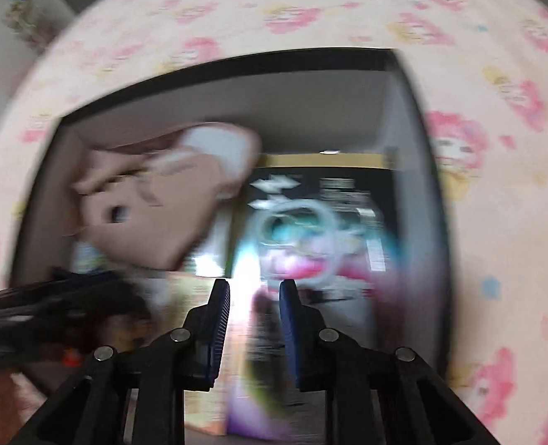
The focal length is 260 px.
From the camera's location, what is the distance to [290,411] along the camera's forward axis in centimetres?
12.1

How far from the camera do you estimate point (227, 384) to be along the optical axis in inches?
5.29

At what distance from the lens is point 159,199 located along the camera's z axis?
0.559 ft

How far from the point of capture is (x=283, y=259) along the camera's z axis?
14.9 centimetres

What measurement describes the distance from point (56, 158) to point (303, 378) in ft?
0.890

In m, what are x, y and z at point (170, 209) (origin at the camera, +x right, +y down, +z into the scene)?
(-0.071, -0.009, 0.167)

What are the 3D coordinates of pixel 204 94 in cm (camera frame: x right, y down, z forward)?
(-4.9, -9.3, 16.4)

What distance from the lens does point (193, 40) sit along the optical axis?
1.008 ft

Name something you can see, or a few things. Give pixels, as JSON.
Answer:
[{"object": "clear phone case", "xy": [295, 238]}]

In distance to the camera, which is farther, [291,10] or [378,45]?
[291,10]

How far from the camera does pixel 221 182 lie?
173 mm

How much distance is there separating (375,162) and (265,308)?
0.436 ft

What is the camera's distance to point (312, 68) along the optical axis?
138mm

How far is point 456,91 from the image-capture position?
0.196 meters

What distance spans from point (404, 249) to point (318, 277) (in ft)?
0.180

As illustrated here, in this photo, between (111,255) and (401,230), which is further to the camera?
(111,255)

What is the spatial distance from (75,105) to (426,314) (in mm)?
559

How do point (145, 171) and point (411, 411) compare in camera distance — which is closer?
point (411, 411)
